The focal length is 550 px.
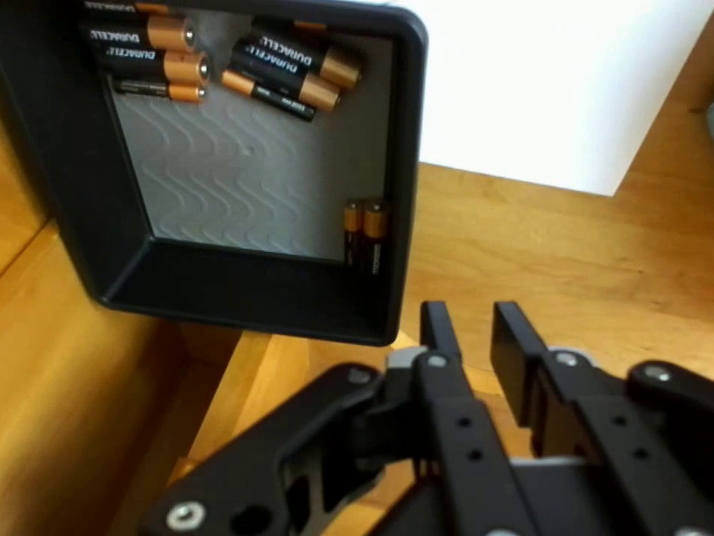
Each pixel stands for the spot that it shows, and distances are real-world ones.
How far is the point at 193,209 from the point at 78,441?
0.150 m

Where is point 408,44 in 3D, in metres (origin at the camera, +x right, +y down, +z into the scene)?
(0.018, -0.076, 0.186)

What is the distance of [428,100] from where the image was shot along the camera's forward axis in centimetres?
25.1

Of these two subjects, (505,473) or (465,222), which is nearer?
(505,473)

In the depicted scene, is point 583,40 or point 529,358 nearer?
point 529,358

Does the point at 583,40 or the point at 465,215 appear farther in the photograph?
the point at 465,215

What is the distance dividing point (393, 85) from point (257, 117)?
68 millimetres

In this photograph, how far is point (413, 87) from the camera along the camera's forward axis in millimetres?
199

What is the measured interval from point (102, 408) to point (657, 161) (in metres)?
0.334

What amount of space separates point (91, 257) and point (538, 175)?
233 millimetres

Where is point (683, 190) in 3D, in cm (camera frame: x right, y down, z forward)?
(15.5, -3.7, 25.5)

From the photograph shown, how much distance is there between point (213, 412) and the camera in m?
0.278

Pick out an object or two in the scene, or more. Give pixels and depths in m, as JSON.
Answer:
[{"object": "white sheet", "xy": [550, 89], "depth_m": 0.233}, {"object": "black tray", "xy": [252, 295], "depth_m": 0.308}]

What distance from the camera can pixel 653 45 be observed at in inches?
8.24

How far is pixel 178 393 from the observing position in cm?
42.8

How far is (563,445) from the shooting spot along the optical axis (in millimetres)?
109

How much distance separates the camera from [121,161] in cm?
29.1

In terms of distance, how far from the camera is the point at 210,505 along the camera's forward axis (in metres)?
0.085
